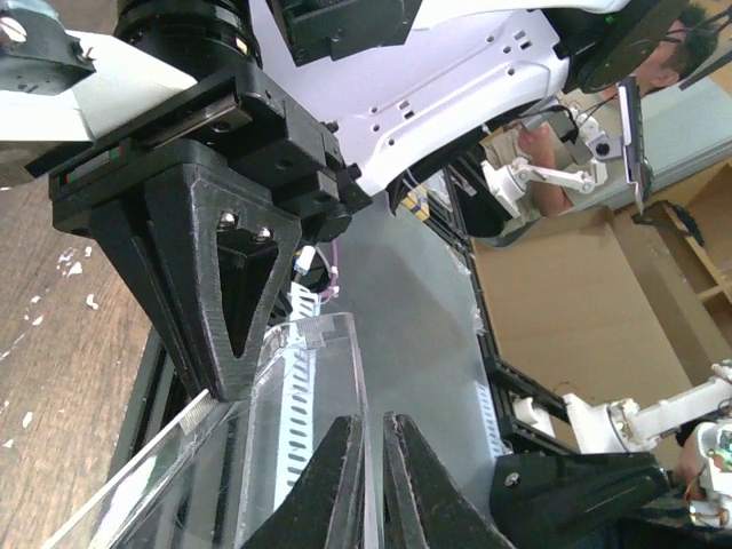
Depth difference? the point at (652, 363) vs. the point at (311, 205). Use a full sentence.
The extra depth of the point at (652, 363) over the point at (311, 205) is 244.4 centimeters.

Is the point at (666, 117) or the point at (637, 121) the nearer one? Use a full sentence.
Of the point at (666, 117) and the point at (637, 121), the one in front from the camera's view is the point at (637, 121).

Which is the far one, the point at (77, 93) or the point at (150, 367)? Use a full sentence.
Of the two, the point at (77, 93) and the point at (150, 367), the farther is the point at (150, 367).

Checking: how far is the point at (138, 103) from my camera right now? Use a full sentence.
The range from the camera to the point at (138, 103) is 14.4 centimeters.

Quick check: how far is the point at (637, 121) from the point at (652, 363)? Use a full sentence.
The Euclidean distance from the point at (637, 121) to the point at (652, 363) measures 251.3 centimeters.

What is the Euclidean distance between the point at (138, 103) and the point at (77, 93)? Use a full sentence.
The actual distance between the point at (138, 103) and the point at (77, 93) is close to 2.1 centimeters.

